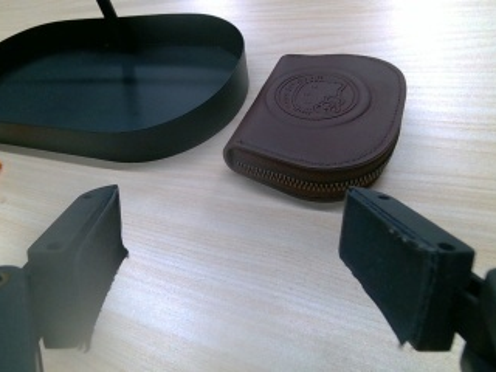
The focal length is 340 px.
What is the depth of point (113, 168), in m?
0.239
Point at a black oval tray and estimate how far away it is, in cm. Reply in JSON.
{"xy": [118, 89], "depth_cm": 30.1}
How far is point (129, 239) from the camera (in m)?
0.197
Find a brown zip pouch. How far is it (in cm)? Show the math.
Position in the image: (312, 143)
Edges: (258, 95), (393, 150)
Size in the image = √((393 − 258)² + (150 − 95)²) = 146 px
Physical size ≈ 8.3 cm
Distance = focal length × physical size / size in the image = 340 × 8.3 / 146 = 19.3 cm
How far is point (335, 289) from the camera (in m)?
0.154
